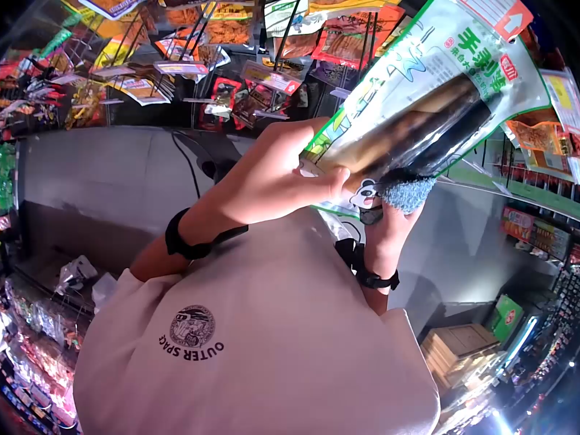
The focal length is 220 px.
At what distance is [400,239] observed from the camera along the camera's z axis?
0.247 meters

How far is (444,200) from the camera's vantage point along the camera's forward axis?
142.4 cm

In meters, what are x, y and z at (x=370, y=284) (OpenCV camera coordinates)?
(0.125, 0.102, 0.319)

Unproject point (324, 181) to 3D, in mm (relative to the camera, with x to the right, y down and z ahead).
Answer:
(27, -29, 172)

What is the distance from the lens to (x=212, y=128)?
3.631 ft

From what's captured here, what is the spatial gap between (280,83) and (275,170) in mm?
255

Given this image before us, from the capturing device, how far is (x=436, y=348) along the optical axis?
5.125 ft

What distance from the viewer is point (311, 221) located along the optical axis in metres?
0.338

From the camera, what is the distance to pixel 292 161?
0.563ft

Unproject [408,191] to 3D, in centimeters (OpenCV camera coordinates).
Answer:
(10.8, -2.6, 18.2)

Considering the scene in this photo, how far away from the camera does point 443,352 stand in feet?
4.757

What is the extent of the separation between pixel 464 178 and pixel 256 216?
963 millimetres

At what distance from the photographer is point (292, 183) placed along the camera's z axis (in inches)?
6.82

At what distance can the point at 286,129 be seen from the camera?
0.519 feet

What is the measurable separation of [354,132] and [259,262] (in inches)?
7.13
